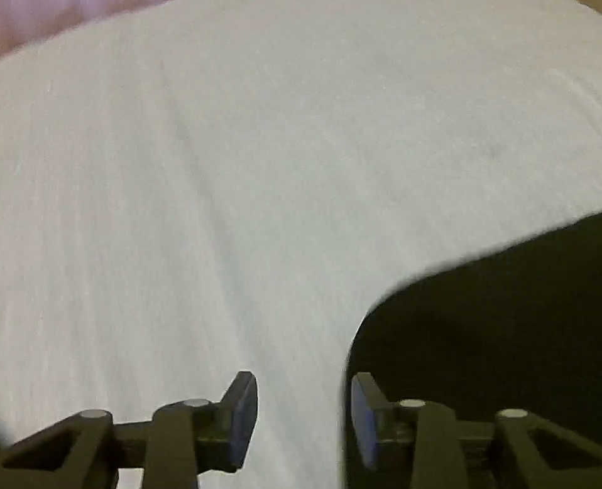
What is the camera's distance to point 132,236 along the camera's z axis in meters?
0.462

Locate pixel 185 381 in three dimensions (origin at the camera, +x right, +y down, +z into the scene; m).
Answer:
(-0.092, 0.107, 0.351)

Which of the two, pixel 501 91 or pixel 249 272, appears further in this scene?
pixel 501 91

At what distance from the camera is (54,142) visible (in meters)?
0.595

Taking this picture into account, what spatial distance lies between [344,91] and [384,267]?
1.011ft

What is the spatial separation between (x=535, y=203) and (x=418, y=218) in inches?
5.53

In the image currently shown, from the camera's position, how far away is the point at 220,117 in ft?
1.954

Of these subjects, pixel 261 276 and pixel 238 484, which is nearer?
pixel 238 484

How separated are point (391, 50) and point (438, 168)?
0.309m

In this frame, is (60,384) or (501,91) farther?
(501,91)

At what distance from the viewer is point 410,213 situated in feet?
1.524

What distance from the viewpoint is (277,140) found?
55.4 centimetres

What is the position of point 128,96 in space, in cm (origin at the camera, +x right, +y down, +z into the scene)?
(-26.2, -22.9, 65.9)

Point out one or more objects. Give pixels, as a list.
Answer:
- garment (555, 334)

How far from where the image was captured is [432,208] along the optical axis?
0.468 metres

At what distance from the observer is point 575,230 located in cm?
43.1

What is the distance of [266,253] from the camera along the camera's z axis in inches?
17.19

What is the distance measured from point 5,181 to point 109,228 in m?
0.227
